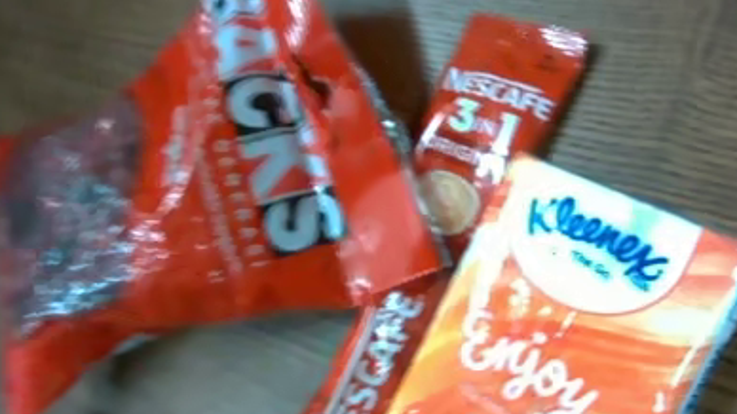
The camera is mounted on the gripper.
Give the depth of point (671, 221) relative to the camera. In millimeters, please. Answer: 119
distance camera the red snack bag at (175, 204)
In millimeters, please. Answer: 167
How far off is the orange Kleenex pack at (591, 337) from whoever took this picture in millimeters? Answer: 121
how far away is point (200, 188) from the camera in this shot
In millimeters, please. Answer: 166
